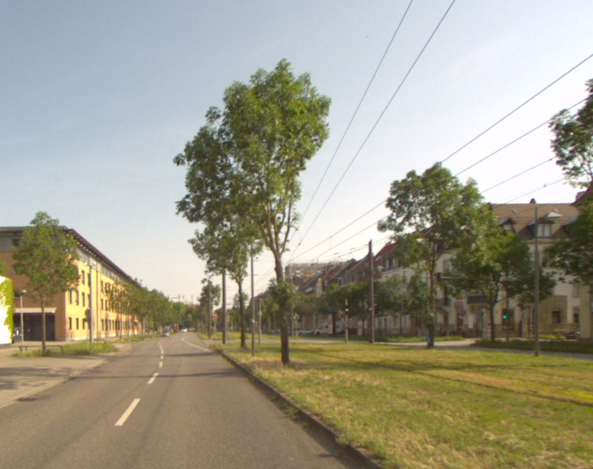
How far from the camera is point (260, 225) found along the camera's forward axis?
1658 centimetres

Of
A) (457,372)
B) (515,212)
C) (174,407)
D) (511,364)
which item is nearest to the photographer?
(174,407)

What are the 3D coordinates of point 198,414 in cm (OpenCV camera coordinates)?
(-184, 335, 827)

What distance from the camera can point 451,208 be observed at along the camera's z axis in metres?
28.5

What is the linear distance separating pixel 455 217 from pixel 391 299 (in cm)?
3465

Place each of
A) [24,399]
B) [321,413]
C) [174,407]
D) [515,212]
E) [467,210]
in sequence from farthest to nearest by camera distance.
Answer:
[515,212] > [467,210] > [24,399] > [174,407] > [321,413]

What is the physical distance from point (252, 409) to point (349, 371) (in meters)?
6.28

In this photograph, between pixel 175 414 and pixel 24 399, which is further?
pixel 24 399

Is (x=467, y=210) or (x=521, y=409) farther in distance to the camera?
(x=467, y=210)

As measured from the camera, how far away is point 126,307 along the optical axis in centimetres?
6564

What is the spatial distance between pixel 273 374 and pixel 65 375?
827cm

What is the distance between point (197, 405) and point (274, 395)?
1.67m

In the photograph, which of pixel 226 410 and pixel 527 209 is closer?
pixel 226 410

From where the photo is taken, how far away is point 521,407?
8.78m

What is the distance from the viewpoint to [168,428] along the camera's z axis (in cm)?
711

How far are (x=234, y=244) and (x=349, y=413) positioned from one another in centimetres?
1925

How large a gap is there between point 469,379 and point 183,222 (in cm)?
933

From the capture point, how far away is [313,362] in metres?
18.0

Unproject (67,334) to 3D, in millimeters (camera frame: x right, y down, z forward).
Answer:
(-27742, 11462, 51197)

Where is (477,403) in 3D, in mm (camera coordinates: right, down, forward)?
(3191, 3127, 9148)

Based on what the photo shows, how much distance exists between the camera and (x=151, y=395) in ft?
35.6

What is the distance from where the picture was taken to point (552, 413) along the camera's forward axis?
834 cm

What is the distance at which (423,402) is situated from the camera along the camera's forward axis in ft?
29.4
